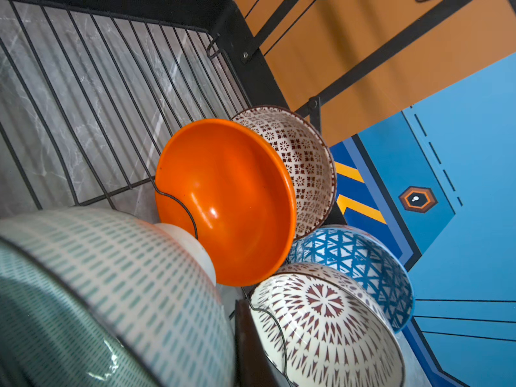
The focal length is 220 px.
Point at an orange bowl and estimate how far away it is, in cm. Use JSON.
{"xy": [222, 170], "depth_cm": 16.5}
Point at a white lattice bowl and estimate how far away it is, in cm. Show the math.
Location: (293, 137)
Opposite edges: (265, 106), (325, 219)
Apparent size = sqrt((325 - 265)**2 + (219 - 106)**2) = 128 px
True size ~ 10.1 cm
Depth = focal length * true size / apparent size = 220 * 10.1 / 128 = 17.4 cm
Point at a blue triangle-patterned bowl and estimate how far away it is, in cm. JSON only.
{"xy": [342, 247], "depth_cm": 25.1}
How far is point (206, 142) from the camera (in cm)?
15.4
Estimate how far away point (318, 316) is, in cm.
21.2
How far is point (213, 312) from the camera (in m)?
0.065
